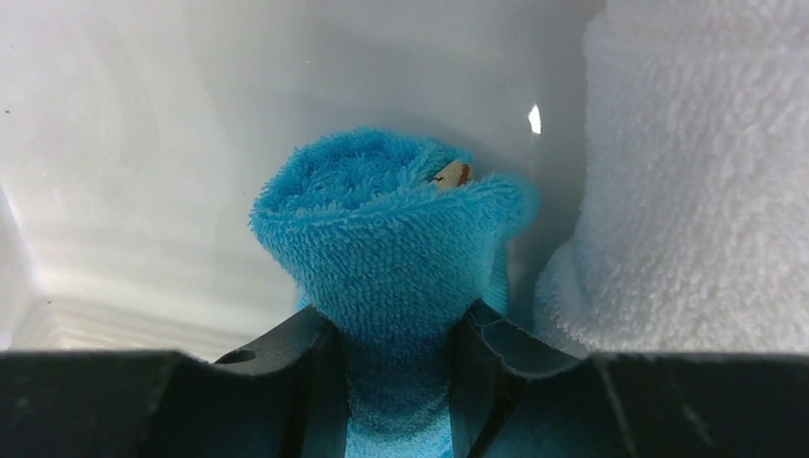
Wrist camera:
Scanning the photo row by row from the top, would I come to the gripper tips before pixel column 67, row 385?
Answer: Yes.
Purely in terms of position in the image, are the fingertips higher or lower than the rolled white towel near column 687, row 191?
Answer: The fingertips are lower in the image.
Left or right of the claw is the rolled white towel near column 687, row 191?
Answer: That's right.
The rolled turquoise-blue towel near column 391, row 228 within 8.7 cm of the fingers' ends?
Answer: Yes.
